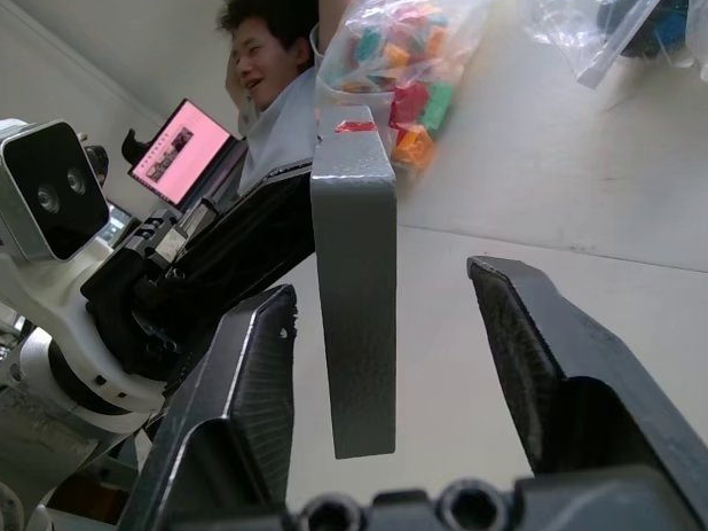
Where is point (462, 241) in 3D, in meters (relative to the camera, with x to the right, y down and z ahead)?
(0.084, -0.019, 0.347)

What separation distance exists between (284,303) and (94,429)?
13.3 cm

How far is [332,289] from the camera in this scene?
3.44 inches

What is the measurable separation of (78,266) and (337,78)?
0.380 meters

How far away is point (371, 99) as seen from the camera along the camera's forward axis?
0.453 meters

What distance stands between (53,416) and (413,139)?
0.381 m

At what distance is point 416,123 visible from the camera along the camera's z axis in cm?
46.7

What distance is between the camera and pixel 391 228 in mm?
84

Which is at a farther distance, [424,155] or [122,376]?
[424,155]

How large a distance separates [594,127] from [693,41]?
0.240 ft

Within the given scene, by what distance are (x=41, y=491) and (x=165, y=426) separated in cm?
17.9

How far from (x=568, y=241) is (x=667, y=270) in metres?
0.061

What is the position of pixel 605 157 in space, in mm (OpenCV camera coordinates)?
(164, -70, 291)

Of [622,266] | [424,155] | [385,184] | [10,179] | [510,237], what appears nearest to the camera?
[385,184]

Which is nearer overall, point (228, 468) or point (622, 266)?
point (228, 468)

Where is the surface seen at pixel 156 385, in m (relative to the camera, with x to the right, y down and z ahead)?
(-0.076, 0.046, 0.170)

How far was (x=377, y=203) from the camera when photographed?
0.082 meters

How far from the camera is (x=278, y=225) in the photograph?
5.51 inches

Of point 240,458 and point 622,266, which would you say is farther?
point 622,266

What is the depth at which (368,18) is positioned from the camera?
51.0cm

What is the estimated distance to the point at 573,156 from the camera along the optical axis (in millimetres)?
313

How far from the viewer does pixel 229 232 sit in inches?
5.67

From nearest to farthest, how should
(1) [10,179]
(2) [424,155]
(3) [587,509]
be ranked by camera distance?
(3) [587,509] < (1) [10,179] < (2) [424,155]
